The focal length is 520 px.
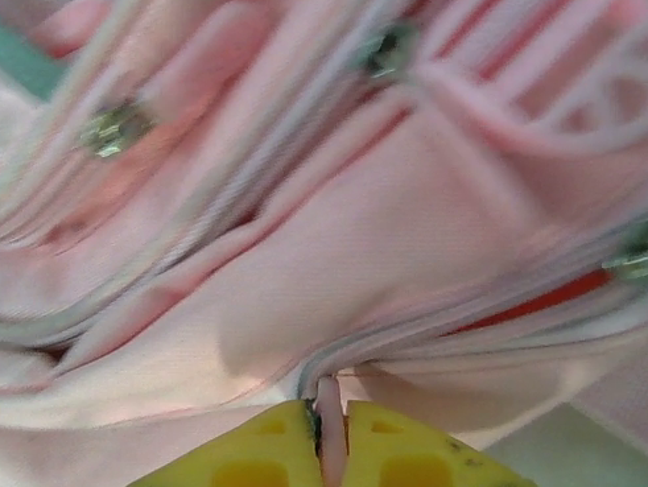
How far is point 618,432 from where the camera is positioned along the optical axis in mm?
119

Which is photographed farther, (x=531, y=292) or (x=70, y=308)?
(x=70, y=308)

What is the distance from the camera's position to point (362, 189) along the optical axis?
0.091m

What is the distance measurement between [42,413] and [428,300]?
3.57 inches

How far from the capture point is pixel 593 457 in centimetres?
12.7

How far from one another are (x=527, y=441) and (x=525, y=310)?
62 mm

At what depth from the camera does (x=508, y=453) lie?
0.138 m

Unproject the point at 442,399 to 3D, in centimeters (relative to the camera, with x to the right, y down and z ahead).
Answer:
(2.4, 3.1, 10.3)

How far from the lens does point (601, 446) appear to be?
5.00 inches

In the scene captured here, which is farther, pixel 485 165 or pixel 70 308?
pixel 70 308

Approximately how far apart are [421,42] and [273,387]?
0.069m

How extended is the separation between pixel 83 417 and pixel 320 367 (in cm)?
5.9

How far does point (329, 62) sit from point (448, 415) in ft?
0.235

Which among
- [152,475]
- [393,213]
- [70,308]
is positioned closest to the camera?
[152,475]

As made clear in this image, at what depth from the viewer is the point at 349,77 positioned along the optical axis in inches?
3.51

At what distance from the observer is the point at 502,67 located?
8.2cm

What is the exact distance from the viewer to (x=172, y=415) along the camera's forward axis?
0.383 ft

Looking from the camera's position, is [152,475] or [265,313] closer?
[152,475]

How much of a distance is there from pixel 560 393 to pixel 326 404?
1.82 inches

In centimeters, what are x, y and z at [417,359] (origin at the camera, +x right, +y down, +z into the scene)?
(1.8, 2.2, 9.8)

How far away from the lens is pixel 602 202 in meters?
0.085

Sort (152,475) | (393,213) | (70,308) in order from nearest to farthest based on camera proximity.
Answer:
(152,475) → (393,213) → (70,308)

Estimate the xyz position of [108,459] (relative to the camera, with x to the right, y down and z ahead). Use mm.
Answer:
(-52, 52, 126)
